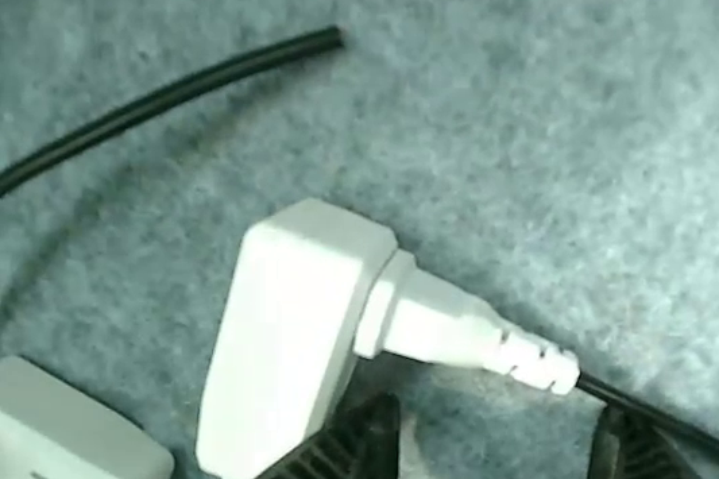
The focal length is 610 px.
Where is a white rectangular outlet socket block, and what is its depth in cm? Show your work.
Position in the image: (309, 266)
Opposite edges: (222, 325), (351, 372)
Span in pixels = sqrt((351 - 222)^2 + (372 - 325)^2) = 137 px
Actual span: about 2.3 cm
Distance = focal length * actual span / span in pixels = 610 * 2.3 / 137 = 10.2 cm
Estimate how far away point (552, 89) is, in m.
0.107
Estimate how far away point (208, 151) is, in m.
0.123
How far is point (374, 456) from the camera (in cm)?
10.9
